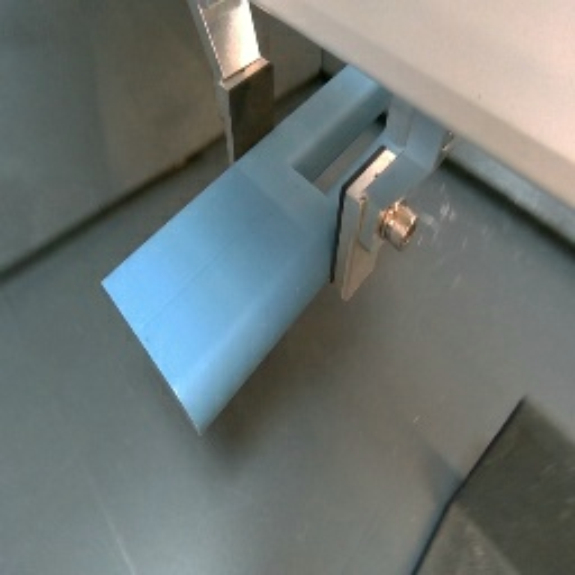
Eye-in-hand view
Operator: i need the depth for point (537, 236)
[centimeters]
Robot: It's 22.1 cm away.
Operator: Is point (75, 86) less than 8 cm from the camera? (yes/no)
Robot: no
Operator: Can you estimate how far point (178, 452) is from point (537, 236)? [centimeters]
Robot: Looks like 23.3 cm.
Operator: What depth does the camera see point (324, 322) at? [centimeters]
Robot: Looks like 18.4 cm.
Operator: camera to point (178, 452) distance pls
[centimeters]
Robot: About 15.0 cm from the camera.
